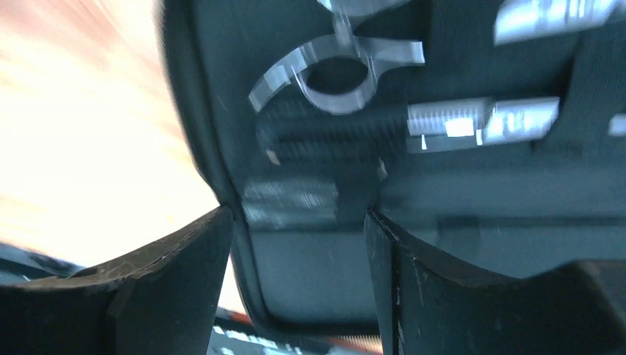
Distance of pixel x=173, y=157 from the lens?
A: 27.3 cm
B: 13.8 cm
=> B
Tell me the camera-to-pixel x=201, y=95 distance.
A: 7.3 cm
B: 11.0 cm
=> B
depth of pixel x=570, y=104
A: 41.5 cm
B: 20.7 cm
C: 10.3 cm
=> C
